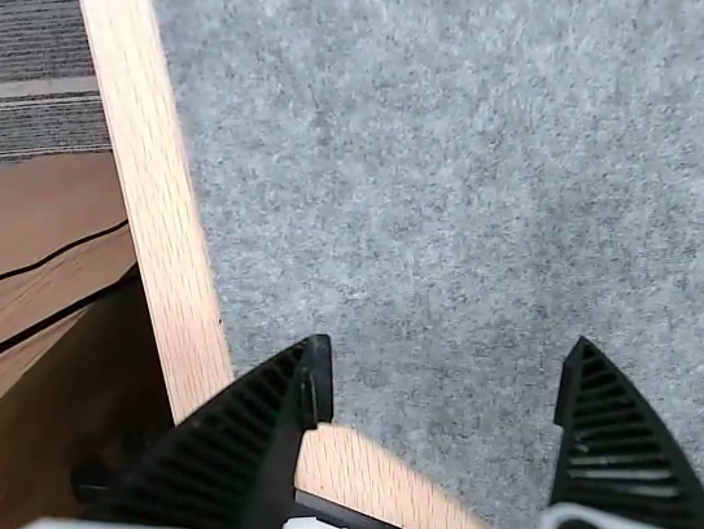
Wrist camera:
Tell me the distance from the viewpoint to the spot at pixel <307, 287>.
Roughly 187 mm.
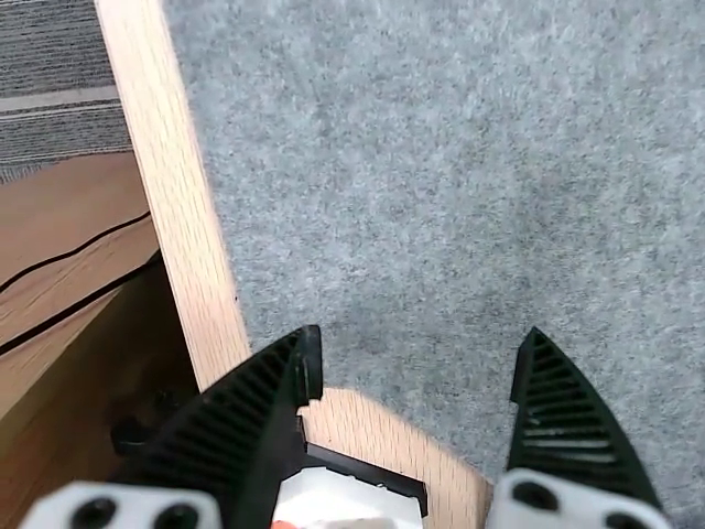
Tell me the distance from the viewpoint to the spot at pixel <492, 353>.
Roughly 191 mm.
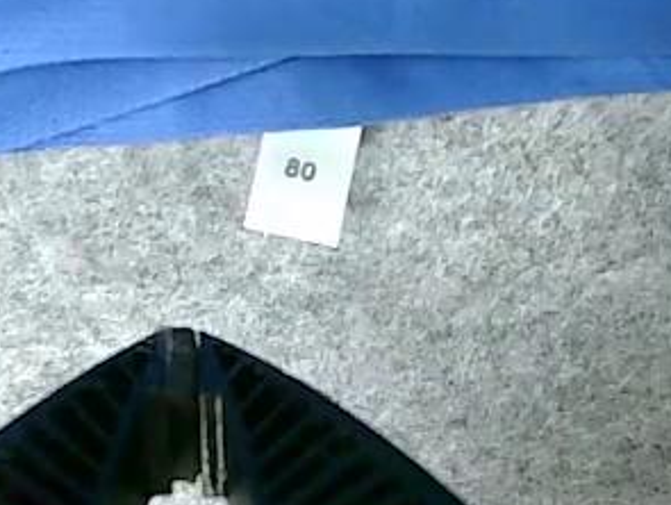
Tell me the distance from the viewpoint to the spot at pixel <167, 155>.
Roughly 154 mm.
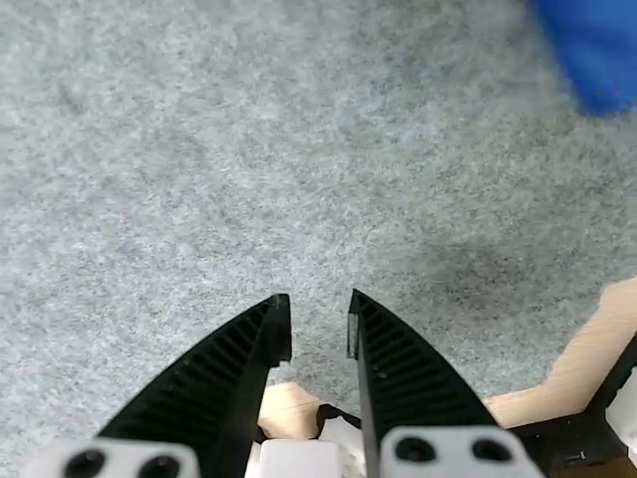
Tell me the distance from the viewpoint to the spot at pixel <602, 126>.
Roughly 185 mm.
